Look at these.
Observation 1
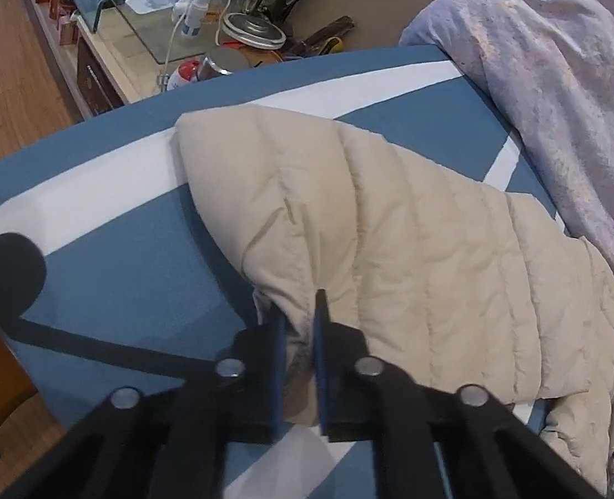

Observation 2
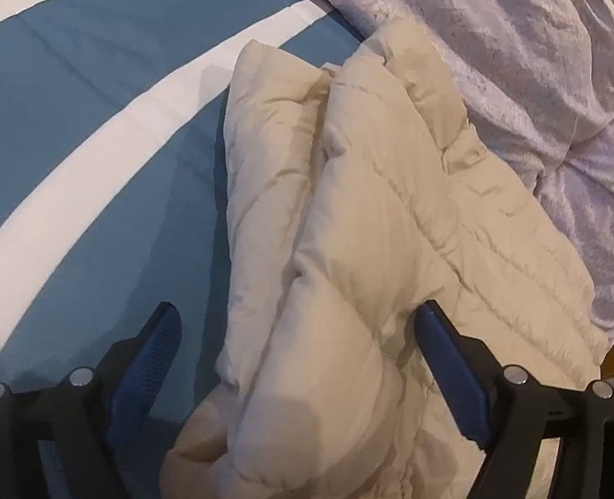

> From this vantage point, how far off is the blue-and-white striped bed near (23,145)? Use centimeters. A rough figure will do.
10 centimeters
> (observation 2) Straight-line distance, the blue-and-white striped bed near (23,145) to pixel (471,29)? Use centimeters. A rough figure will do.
43 centimeters
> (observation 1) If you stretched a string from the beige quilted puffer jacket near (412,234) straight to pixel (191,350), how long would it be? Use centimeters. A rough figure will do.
12 centimeters
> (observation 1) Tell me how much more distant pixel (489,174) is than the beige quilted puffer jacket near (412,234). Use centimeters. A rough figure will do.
13 centimeters
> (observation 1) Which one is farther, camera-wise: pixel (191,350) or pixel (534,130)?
Pixel (534,130)
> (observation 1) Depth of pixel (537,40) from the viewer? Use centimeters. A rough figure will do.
32 centimeters
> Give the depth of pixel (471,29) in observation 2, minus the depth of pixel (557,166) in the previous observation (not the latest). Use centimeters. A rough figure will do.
-6 centimeters
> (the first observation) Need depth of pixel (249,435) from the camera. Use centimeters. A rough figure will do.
7 centimeters
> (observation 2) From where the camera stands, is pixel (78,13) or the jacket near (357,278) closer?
The jacket near (357,278)
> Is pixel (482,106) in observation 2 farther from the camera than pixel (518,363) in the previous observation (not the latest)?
Yes
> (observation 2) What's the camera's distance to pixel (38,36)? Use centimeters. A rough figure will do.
11 centimeters
